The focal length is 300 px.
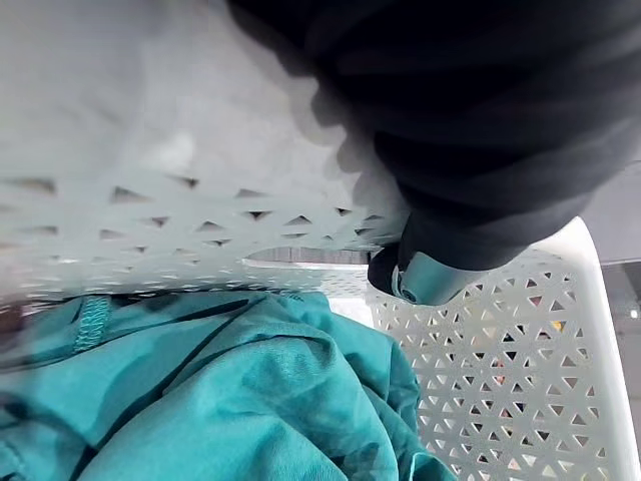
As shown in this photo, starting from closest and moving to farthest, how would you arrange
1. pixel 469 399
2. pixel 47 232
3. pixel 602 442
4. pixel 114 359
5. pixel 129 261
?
pixel 47 232
pixel 129 261
pixel 114 359
pixel 602 442
pixel 469 399

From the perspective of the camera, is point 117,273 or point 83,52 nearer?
point 83,52

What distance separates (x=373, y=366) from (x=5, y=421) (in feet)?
0.53

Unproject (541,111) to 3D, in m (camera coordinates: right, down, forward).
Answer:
(0.030, -0.019, 0.042)

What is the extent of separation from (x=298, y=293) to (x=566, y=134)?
0.15 meters

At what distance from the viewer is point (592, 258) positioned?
0.510 feet

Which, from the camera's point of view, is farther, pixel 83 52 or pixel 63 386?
pixel 63 386

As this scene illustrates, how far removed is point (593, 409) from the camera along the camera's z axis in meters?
0.15

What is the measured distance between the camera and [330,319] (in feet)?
0.58

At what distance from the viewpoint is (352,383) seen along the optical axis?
0.14m

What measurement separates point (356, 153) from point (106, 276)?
0.304 ft

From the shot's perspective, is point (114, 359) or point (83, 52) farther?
point (114, 359)

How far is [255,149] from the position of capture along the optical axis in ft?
0.17

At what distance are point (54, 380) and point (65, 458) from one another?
0.091ft

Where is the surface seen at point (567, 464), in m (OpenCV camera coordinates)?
(0.125, 0.110, 0.156)

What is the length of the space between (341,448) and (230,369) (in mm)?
62

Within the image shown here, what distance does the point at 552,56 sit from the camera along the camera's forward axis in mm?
36

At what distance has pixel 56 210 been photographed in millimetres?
61

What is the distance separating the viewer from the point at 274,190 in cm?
6.5

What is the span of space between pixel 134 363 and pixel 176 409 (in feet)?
0.11

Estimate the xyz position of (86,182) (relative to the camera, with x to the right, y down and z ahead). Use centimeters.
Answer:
(-4.3, -1.2, 5.4)

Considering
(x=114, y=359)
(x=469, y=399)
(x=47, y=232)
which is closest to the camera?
(x=47, y=232)

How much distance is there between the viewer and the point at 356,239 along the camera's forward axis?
100 mm
